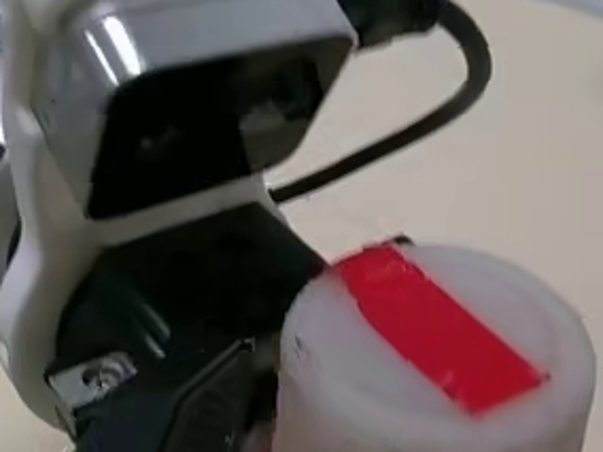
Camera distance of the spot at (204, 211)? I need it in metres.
I'd estimate 0.171 m.
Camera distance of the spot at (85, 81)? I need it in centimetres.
12.0 cm.
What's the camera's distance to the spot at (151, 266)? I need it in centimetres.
Roughly 16.3 cm.
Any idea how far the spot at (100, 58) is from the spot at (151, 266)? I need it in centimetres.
That's roughly 5.5 cm.
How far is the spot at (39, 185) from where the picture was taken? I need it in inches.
The camera is 5.9 in from the spot at (39, 185).
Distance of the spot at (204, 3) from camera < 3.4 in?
No.
